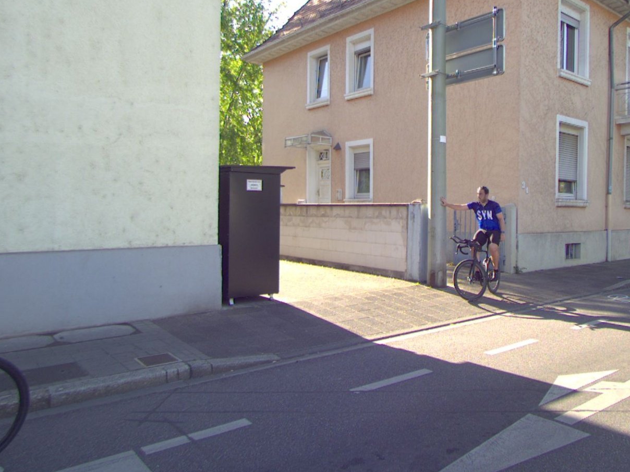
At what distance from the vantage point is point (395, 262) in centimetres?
1036

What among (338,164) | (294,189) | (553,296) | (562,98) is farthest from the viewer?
(294,189)

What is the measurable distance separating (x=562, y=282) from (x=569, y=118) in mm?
4824

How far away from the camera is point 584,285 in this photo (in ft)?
34.1

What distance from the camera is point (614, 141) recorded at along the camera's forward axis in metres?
14.3

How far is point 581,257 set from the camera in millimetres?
13577

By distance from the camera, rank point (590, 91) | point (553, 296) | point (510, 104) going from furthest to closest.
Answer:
point (590, 91)
point (510, 104)
point (553, 296)

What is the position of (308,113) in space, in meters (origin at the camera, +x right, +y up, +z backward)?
(-0.22, 4.22, -18.46)

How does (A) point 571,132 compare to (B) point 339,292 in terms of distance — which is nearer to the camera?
(B) point 339,292

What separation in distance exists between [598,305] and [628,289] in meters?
2.30

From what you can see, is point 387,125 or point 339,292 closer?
point 339,292

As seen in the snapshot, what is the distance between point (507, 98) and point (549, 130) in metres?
1.47

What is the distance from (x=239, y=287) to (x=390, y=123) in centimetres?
913

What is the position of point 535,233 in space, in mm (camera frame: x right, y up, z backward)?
(5307, 53, -12140)

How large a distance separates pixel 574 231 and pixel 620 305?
552 cm

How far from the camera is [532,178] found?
12.1 m

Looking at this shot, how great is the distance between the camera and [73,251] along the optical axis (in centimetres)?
622

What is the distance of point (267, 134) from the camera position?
2073 centimetres

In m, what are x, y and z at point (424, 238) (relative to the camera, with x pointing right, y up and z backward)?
(2.11, -0.04, -9.84)

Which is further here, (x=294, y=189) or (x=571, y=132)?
(x=294, y=189)

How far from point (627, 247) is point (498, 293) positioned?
8837 millimetres

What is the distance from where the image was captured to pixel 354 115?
16441 millimetres

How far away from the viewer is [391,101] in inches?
593
